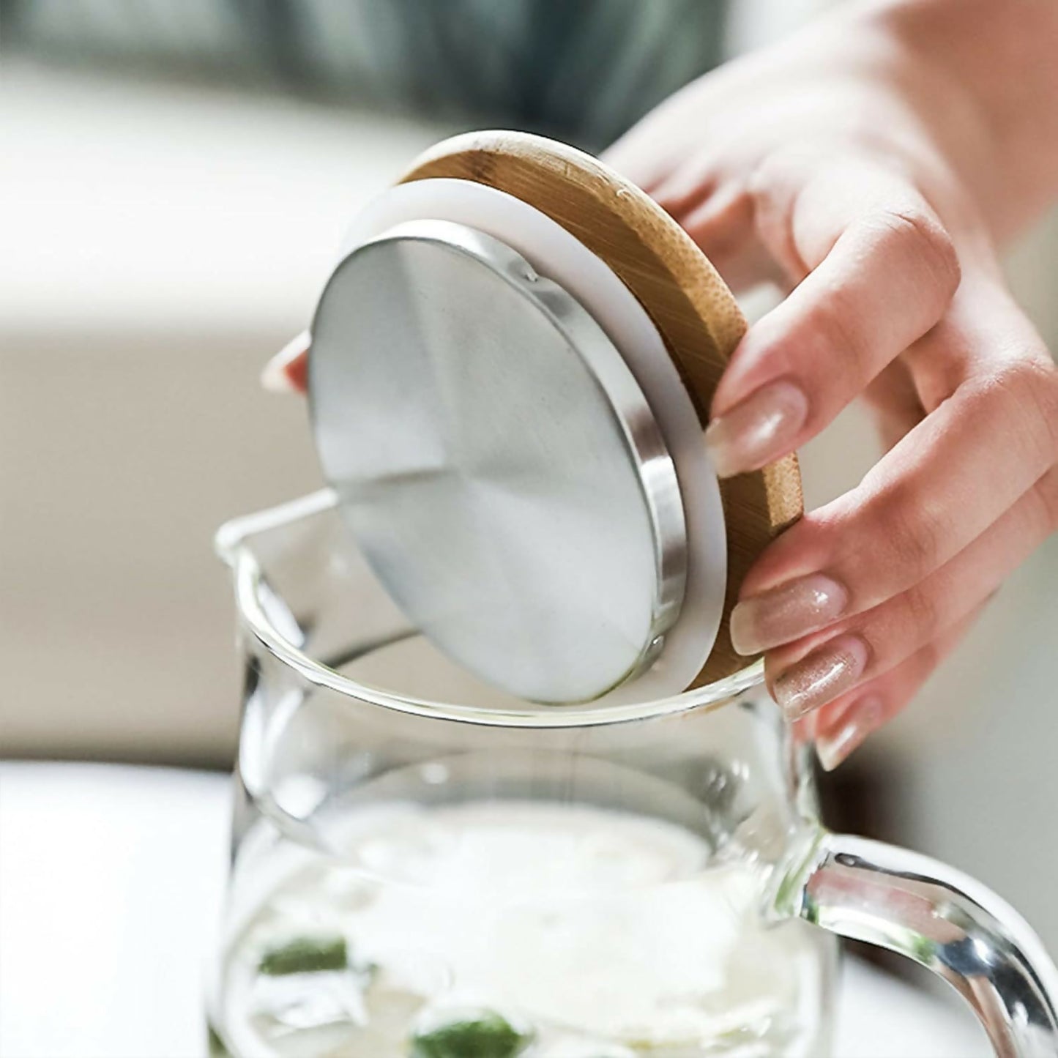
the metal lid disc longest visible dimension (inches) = 3
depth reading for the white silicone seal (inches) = 12
